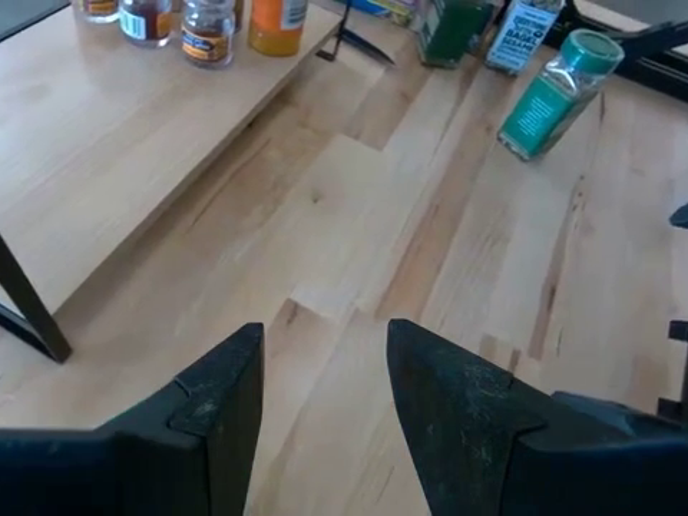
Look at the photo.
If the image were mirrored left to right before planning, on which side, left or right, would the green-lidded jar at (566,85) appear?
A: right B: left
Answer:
B
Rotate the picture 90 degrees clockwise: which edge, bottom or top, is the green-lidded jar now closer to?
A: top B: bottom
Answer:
B
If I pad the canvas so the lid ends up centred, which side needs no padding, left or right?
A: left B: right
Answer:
A
